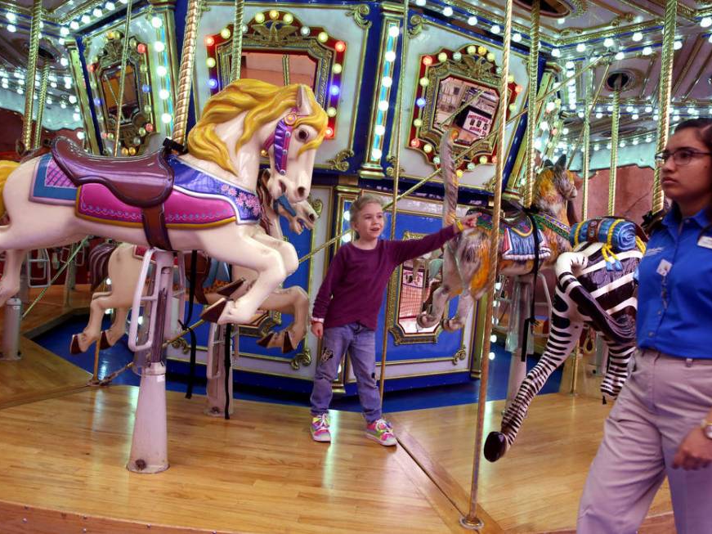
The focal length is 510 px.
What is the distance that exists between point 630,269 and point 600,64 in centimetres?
288

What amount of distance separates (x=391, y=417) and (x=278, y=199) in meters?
1.54

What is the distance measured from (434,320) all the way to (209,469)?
4.46 feet

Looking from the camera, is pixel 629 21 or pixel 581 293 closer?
pixel 581 293

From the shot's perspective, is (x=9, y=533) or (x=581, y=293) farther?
(x=581, y=293)

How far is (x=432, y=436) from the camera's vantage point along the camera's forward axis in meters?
2.96

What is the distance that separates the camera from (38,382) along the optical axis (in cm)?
339

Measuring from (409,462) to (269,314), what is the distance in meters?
1.90

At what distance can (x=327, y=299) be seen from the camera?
2.65 meters

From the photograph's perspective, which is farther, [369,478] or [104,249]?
[104,249]

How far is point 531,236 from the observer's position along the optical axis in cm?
274

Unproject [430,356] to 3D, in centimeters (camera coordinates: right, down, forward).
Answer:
(66, 79, 455)

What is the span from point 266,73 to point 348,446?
2619mm

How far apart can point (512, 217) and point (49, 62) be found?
236 inches

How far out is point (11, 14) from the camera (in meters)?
4.54

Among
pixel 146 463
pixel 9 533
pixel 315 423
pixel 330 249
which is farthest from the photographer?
pixel 330 249

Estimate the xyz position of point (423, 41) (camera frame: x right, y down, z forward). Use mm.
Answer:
(487, -1641, 3737)

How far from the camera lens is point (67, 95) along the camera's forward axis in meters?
7.94

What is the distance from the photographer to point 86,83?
180 inches

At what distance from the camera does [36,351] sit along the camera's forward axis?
417 cm

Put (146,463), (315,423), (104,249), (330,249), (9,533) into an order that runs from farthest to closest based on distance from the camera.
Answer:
(330,249) → (104,249) → (315,423) → (146,463) → (9,533)

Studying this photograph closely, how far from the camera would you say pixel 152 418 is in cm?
214

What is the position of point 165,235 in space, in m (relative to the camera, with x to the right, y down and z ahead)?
(-0.75, -0.13, 2.02)
